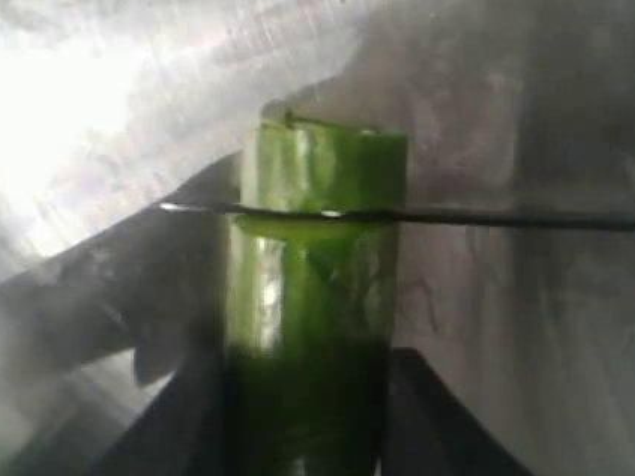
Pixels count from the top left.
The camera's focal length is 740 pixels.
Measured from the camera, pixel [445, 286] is 12.8 cm away.
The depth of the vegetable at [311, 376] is 10.2 cm.
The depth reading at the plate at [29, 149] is 11.6 cm.
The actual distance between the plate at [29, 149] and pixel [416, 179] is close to 6.3 cm.
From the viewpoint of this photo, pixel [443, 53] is 12.3 cm away.
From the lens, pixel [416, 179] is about 12.5 cm away.
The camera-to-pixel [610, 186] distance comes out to 13.0 cm.
